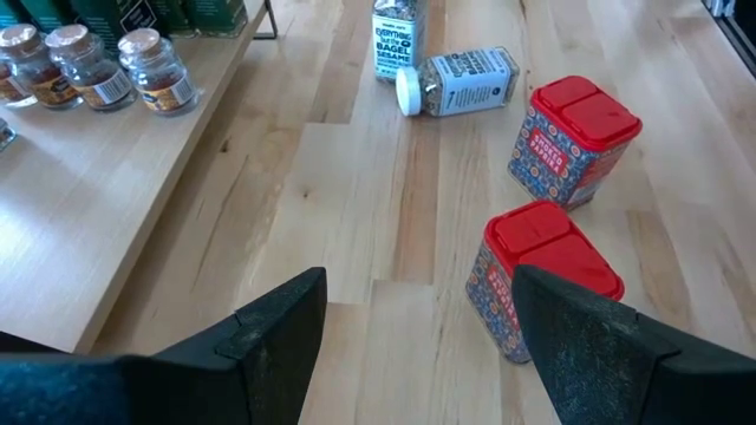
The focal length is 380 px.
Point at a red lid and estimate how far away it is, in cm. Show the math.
Pixel: (603, 125)
Opposite edges: (550, 84), (623, 142)
Size in the image = √((623 − 550)² + (142 − 84)²) = 93 px
Real size ≈ 6.4 cm
Depth = focal length × real size ÷ size in the image = 380 × 6.4 ÷ 93 = 26.2 cm
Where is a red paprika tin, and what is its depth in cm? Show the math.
Pixel: (579, 131)
Opposite edges: (529, 191), (602, 90)
Size in the image = √((602 − 529)² + (191 − 90)²) = 125 px
Real size ≈ 8.9 cm
Depth = focal length × real size ÷ size in the image = 380 × 8.9 ÷ 125 = 27.1 cm
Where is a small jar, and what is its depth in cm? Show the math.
Pixel: (158, 72)
Opposite edges: (136, 85), (180, 59)
Size in the image = √((180 − 136)² + (85 − 59)²) = 51 px
Real size ≈ 4.0 cm
Depth = focal length × real size ÷ size in the image = 380 × 4.0 ÷ 51 = 29.8 cm
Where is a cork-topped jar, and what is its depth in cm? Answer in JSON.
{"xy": [36, 71], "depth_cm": 30.3}
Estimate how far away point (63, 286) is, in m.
0.237
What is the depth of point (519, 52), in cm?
43.2
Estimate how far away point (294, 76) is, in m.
0.421
